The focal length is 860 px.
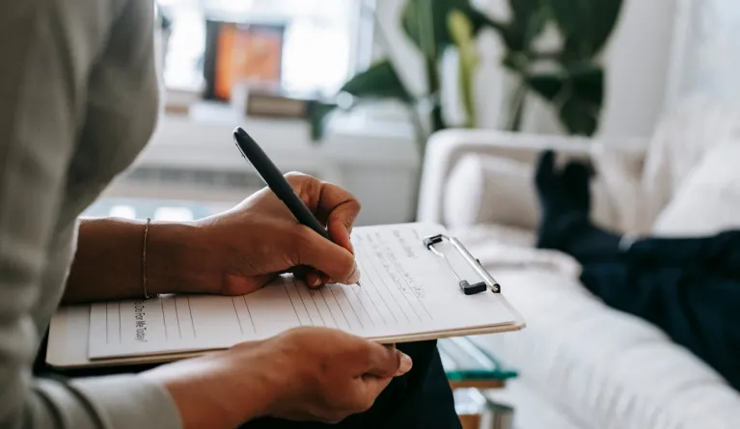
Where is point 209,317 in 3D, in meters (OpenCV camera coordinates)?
(-0.12, 0.08, 0.67)

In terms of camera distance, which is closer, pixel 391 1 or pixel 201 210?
pixel 201 210

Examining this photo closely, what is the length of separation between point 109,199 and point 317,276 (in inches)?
66.9

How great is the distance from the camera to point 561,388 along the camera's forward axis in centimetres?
143

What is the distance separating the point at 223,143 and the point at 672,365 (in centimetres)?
177

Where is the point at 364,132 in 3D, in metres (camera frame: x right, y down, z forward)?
(-0.02, -0.28, 2.91)

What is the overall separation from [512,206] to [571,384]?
72 centimetres

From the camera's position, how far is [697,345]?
140cm

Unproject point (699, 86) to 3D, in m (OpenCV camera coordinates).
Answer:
(1.09, -0.43, 2.85)

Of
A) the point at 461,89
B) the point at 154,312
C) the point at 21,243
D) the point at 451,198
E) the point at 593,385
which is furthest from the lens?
the point at 461,89

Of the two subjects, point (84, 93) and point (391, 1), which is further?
point (391, 1)

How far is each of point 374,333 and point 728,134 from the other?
5.33 ft

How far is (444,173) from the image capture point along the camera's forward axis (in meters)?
2.20

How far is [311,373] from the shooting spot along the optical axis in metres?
0.57

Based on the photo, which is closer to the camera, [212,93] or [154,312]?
[154,312]

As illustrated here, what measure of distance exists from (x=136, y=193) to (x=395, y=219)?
0.90 meters

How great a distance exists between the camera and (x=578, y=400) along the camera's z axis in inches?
54.4

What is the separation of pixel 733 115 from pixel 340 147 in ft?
4.16

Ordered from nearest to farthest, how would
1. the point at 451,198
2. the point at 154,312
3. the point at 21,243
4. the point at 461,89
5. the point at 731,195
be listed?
the point at 21,243, the point at 154,312, the point at 731,195, the point at 451,198, the point at 461,89

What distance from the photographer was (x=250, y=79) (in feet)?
9.76

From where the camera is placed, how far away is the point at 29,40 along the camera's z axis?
0.42 metres

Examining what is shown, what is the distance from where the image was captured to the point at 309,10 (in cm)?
308

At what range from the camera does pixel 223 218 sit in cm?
74
